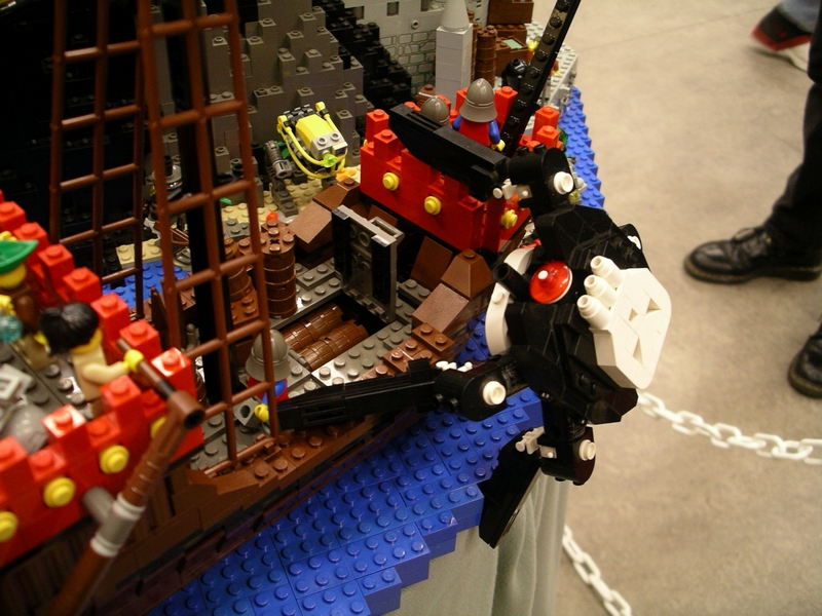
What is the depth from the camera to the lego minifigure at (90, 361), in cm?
25.2
